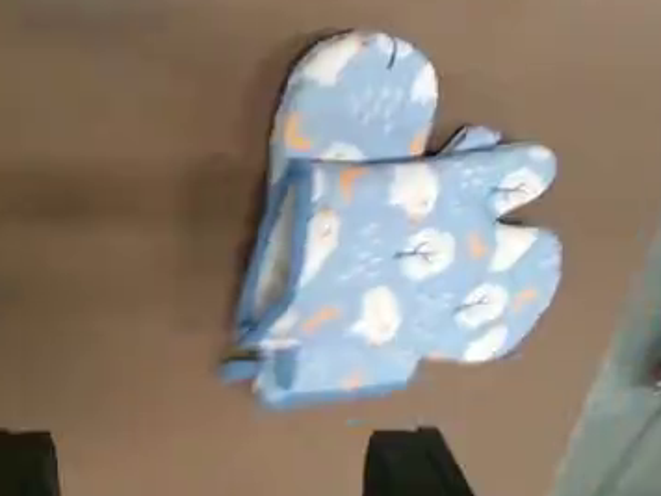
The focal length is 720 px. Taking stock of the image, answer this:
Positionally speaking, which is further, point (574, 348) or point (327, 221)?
point (574, 348)

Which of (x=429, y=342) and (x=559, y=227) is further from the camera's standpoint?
(x=559, y=227)

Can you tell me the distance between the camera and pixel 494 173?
0.50 m

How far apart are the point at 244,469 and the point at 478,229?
9.82 inches

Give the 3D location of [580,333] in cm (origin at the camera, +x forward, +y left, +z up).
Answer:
(64.8, -21.5, -7.4)

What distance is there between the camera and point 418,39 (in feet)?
1.49

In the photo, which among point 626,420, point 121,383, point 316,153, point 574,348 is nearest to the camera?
point 316,153

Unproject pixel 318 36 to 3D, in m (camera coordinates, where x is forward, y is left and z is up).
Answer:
(0.425, 0.008, 0.126)

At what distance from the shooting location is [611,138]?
56.3cm

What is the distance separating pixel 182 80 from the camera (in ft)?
1.31

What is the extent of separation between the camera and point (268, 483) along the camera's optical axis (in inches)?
22.29

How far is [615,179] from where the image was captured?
0.58m

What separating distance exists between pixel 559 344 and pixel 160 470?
0.35m

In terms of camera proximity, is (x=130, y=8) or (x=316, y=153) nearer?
(x=130, y=8)

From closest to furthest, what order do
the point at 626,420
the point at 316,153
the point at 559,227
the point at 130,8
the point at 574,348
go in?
the point at 130,8 < the point at 316,153 < the point at 559,227 < the point at 574,348 < the point at 626,420

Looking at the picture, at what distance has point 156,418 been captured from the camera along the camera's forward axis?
1.621ft

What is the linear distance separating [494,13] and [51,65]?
28.1 cm

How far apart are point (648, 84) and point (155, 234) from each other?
1.262 ft

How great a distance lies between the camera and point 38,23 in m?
0.35

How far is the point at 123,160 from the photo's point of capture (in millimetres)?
405

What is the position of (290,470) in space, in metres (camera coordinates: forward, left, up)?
(0.570, 0.032, -0.175)

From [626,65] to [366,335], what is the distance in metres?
0.27

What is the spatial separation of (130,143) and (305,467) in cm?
30.4
